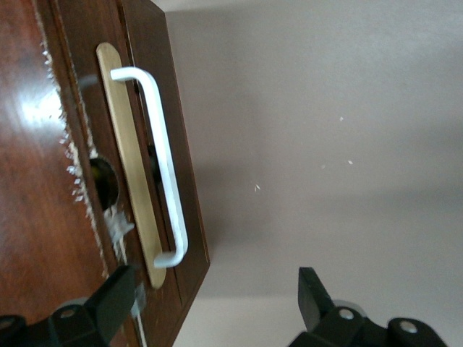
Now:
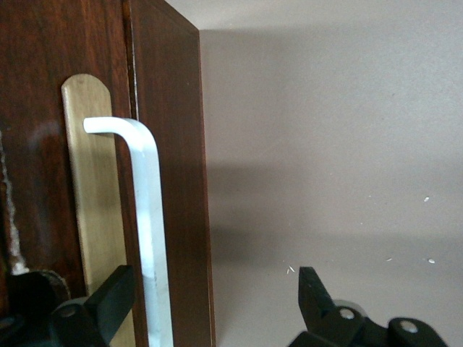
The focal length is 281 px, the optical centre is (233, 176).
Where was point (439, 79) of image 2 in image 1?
[338, 33]
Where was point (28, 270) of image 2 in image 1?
[97, 155]
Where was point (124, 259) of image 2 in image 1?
[142, 165]
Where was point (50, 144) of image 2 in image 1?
[96, 84]
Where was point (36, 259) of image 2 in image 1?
[101, 148]
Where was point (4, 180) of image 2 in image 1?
[80, 102]
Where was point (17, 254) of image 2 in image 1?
[91, 144]
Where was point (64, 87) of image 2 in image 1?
[97, 50]
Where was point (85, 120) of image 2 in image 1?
[111, 71]
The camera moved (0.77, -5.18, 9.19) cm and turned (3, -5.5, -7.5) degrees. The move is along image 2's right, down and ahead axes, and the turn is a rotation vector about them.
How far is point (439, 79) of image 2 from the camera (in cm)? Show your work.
Same point in image 1: (338, 33)
Lens distortion: small
Corrected for the turn = (338, 33) rotated by (-3, 5.5, 7.5) degrees = (384, 62)
Shift in x = 384 - 439 = -55 px
Pixels from centre = 384 - 233 = 151 px
Depth = (focal length * move right - pixels from centre * move ahead) / shift = (281 * 0.77 - 151 * 9.19) / (-55) = (216.37 - 1387.69) / (-55) = -1171.32 / (-55) = 21.3 cm
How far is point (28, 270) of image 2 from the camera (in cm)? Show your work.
Same point in image 1: (97, 155)
Lens distortion: small
Corrected for the turn = (97, 155) rotated by (-3, 5.5, 7.5) degrees = (132, 155)
Shift in y = 155 - 270 = -115 px
Pixels from centre = 155 - 176 = -21 px
Depth = (focal length * move down - pixels from centre * move ahead) / shift = (281 * (-5.18) - (-21) * 9.19) / (-115) = (-1455.58 - (-192.99)) / (-115) = -1262.59 / (-115) = 11.0 cm
